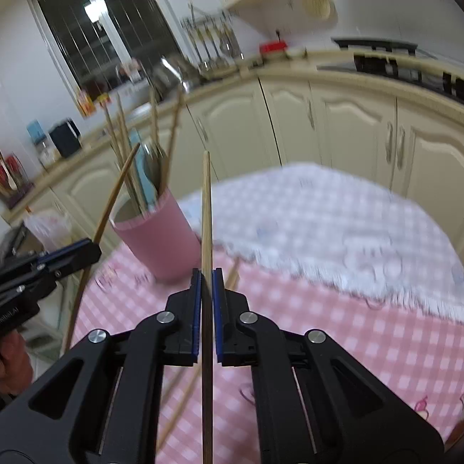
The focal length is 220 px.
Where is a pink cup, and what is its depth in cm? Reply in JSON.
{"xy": [160, 237], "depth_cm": 23.9}
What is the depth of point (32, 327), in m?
0.639
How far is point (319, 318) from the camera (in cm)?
17.9
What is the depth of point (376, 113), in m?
0.471
